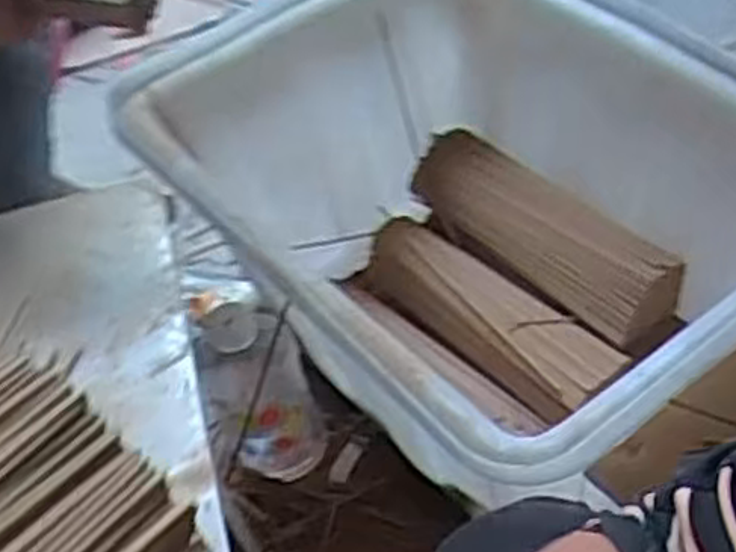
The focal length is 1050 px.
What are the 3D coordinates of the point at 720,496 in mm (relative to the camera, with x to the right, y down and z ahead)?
(107, 67, 308)

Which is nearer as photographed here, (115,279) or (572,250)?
(115,279)

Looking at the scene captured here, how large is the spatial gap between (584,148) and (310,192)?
0.30m

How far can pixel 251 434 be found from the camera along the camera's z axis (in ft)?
3.21

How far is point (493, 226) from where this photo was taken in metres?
1.08

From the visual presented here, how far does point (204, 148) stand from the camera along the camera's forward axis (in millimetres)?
988

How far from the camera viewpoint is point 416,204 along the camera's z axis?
112.9 centimetres

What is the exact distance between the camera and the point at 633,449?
735mm

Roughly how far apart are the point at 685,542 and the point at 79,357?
0.39m

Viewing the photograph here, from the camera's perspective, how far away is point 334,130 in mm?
1082

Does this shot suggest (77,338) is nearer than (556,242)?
Yes

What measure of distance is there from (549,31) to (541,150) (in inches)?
5.19

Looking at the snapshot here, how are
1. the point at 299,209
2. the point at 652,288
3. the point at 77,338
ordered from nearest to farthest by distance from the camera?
the point at 77,338 → the point at 652,288 → the point at 299,209

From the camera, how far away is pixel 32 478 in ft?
1.63

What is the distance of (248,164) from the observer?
1.02m

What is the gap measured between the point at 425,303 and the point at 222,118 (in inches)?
10.38

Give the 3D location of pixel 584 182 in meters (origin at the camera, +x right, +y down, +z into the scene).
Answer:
(0.219, -0.095, 1.061)

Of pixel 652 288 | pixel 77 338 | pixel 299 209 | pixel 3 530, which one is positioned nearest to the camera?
pixel 3 530

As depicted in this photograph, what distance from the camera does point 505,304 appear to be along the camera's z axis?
102.4 centimetres

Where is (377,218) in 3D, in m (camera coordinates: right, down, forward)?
(0.010, -0.061, 1.143)

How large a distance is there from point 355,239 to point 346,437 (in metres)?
0.21

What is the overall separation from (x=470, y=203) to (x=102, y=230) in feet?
1.66

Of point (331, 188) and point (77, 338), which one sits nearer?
point (77, 338)
